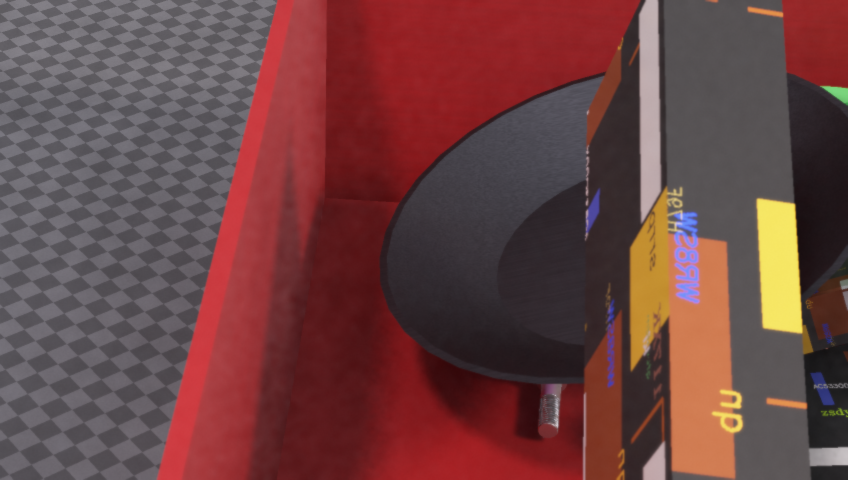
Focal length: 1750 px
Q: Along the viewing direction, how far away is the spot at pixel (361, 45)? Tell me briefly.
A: Depth: 75.5 cm.
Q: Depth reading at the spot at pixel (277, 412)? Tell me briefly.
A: About 63.6 cm.
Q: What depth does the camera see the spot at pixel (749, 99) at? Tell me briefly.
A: 51.0 cm or so.
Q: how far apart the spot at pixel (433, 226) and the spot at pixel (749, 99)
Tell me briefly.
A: Just about 19.4 cm.
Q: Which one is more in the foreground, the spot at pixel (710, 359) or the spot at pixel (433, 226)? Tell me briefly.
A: The spot at pixel (710, 359), by the look of it.
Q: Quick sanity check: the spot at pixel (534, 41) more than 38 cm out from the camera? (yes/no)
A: Yes
